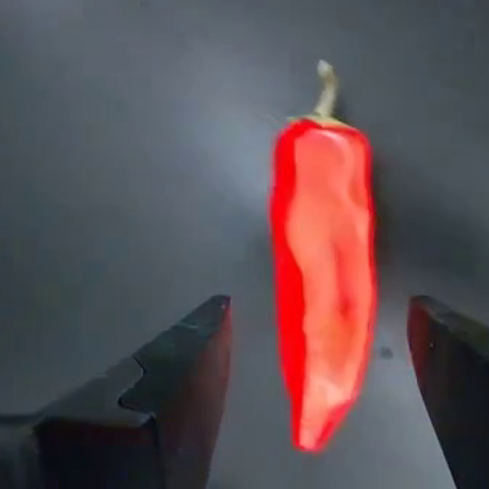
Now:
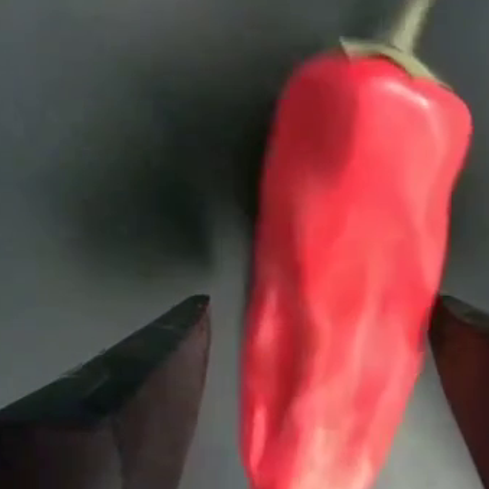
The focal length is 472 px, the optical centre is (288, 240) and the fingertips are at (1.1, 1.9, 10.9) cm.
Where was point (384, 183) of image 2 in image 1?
[319, 183]
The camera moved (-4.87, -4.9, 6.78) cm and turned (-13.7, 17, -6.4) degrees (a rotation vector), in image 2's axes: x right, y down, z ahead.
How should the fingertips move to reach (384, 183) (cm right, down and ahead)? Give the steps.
In image 1: (319, 183)
Lens distortion: small
Corrected for the turn = (319, 183) rotated by (13.7, -17, 6.4) degrees = (188, 55)
Disparity in x = 188 - 384 = -196 px
Pixels from centre = 188 - 288 = -100 px
Depth = (focal length * move right - pixels from centre * move ahead) / disparity = (472 * (-4.87) - (-100) * 6.78) / (-196) = (-2298.64 - (-678)) / (-196) = -1620.64 / (-196) = 8.3 cm
Right of the camera = (x - centre x) * depth / focal length = (384 - 288) * 8.3 / 472 = 1.7 cm
Down from the camera = (y - centre y) * depth / focal length = (183 - 240) * 8.3 / 472 = -1.0 cm
From the fingertips = (right, down, depth) - fingertips = (1.7, -1.0, 8.3) - (1.1, 1.9, 10.9) = (0.6, -2.9, -2.6) cm
Between the fingers? no
